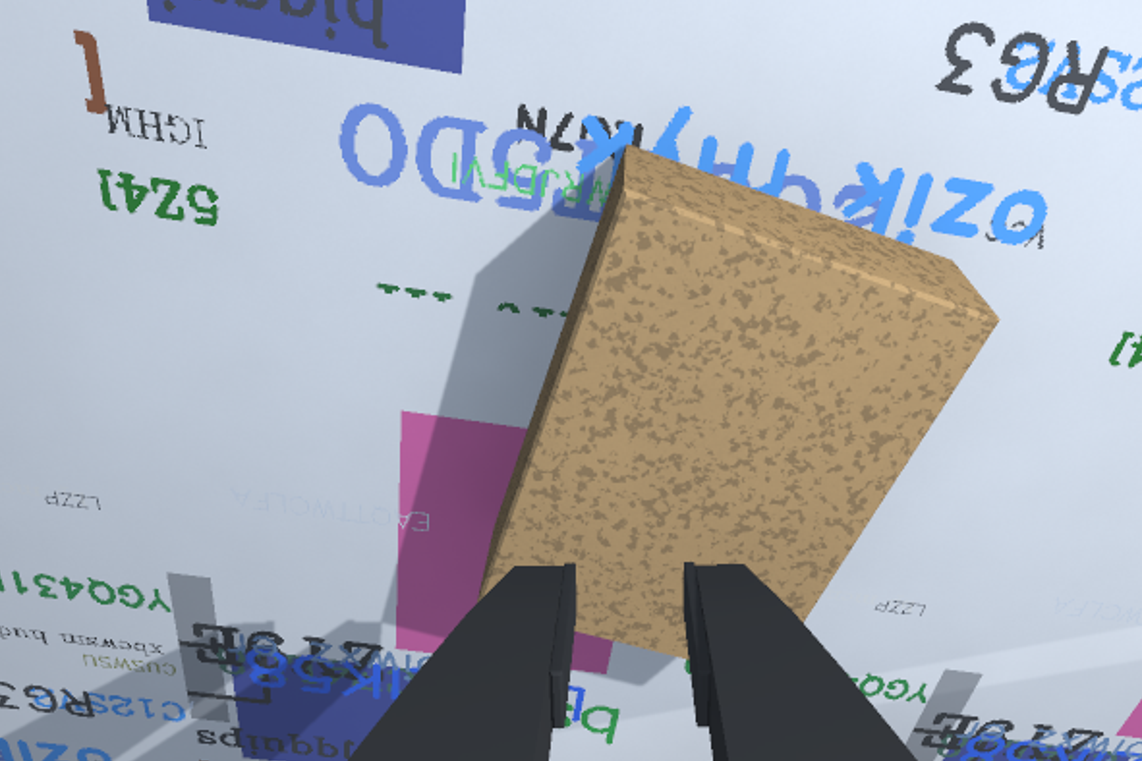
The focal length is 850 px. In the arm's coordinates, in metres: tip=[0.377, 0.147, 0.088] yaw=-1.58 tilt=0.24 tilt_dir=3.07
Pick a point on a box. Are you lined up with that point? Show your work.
Box: at (727, 398)
Going straight down, the gripper lands at: (632, 431)
Offset right in the image ~ 0.018 m
Offset up in the image ~ 0.007 m
Image right, in the arm's axes = (cos(yaw), sin(yaw)) = (cos(-1.58), sin(-1.58)) = (-0.009, -1.000)
Image up, in the arm's axes = (-sin(yaw), cos(yaw)) = (1.000, -0.009)
Move = offset right * image right + offset up * image up = 0.018 * (-0.009, -1.000) + 0.007 * (1.000, -0.009) = (0.007, -0.018) m
Goal = tip + move = (0.377, 0.147) + (0.007, -0.018) = (0.384, 0.129) m
Length of the move = sqrt(0.007**2 + (-0.018)**2) = 0.019 m
Lined up (within 0.02 m)? 0.019 < 0.02, so yes
